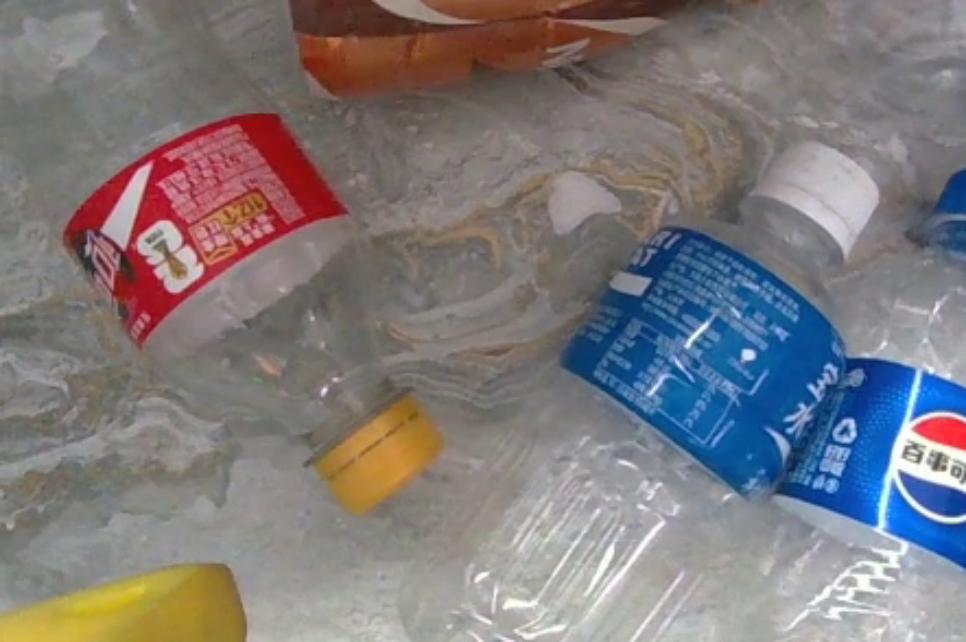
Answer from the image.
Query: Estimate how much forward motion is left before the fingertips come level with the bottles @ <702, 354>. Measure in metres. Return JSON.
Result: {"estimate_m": 0.103}
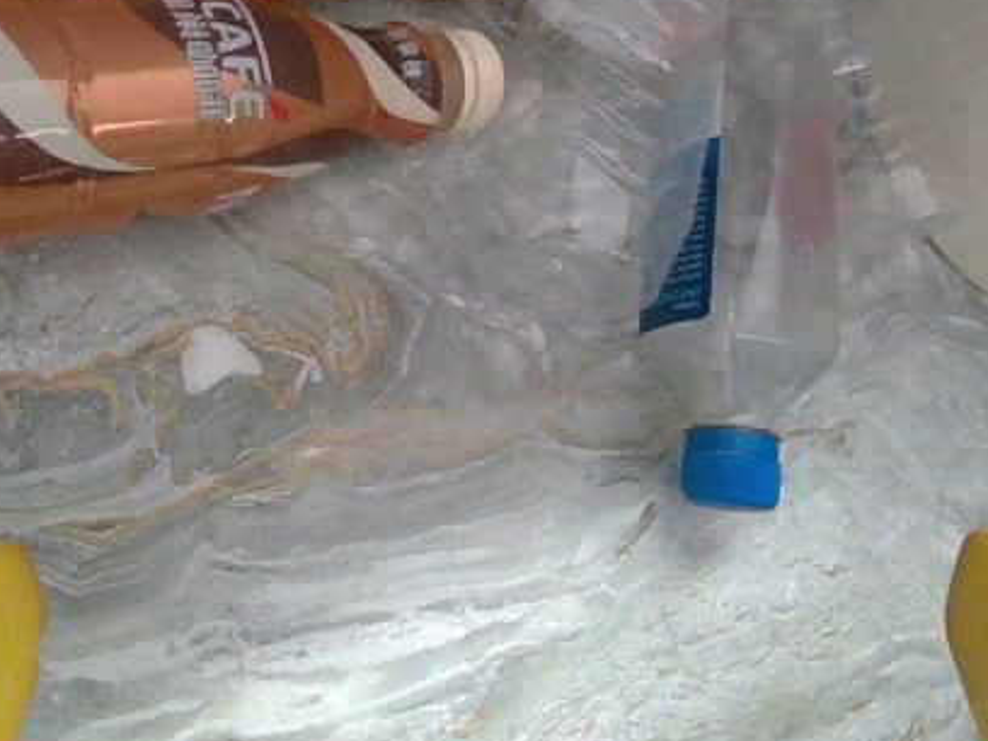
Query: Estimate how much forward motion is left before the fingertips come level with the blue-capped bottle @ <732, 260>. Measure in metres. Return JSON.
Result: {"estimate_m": 0.201}
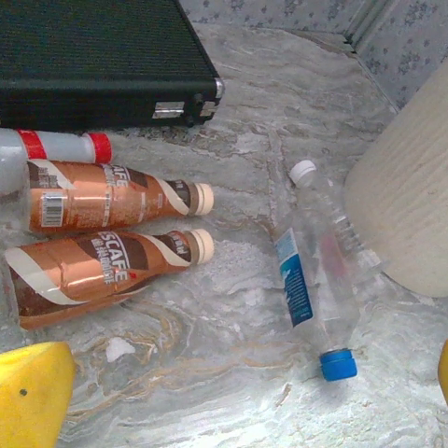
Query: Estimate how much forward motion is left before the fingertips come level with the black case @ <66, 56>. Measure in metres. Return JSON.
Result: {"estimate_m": 0.296}
